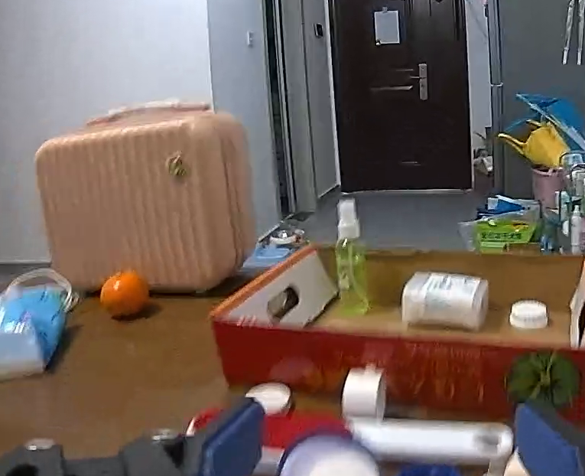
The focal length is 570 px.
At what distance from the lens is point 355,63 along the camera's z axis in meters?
4.832

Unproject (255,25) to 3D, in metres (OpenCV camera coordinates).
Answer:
(-0.274, -1.351, 3.474)

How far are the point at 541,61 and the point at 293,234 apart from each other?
179.7cm

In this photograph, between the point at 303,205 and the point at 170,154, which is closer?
the point at 170,154

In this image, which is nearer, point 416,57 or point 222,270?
point 222,270

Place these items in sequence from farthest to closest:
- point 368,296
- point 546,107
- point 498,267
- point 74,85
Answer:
point 74,85 → point 546,107 → point 368,296 → point 498,267

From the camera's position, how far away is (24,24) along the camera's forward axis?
10.604ft

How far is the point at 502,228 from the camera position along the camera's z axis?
9.159 feet

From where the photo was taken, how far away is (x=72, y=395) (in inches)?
20.93

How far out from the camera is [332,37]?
15.879 ft

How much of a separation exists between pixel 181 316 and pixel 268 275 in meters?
0.172

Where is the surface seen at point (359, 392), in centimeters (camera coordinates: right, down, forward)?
(4.8, 11.4, 41.1)

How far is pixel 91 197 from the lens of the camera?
0.767 metres

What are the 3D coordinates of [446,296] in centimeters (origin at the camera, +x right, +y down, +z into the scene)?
(15.6, 6.0, 56.6)

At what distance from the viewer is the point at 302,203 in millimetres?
4402

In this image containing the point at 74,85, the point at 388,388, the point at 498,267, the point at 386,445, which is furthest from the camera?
the point at 74,85

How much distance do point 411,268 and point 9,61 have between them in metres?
3.590

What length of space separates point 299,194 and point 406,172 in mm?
1128

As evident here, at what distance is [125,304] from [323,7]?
4.526 metres

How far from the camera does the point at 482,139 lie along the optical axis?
4.581 m

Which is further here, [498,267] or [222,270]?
[222,270]

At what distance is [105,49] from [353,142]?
2.559 meters

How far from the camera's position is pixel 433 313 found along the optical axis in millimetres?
570
